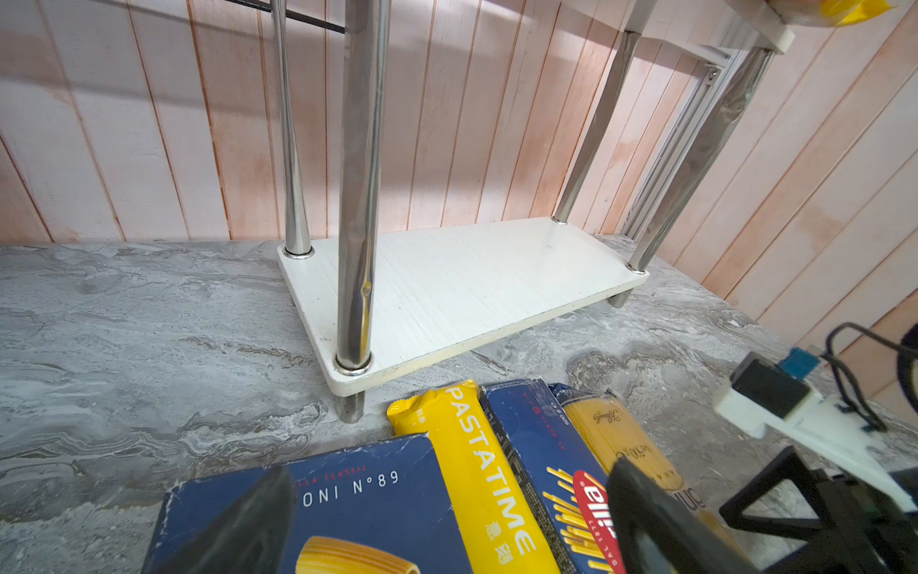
In the plane at right angles to the fingers, the tool must move to align with the yellow spaghetti bag located at x=502, y=535 by 36 mm right and 135 mm down.
Depth-wise, along the approach, the yellow spaghetti bag located at x=502, y=535 lies in front of the fingers by 60 mm.
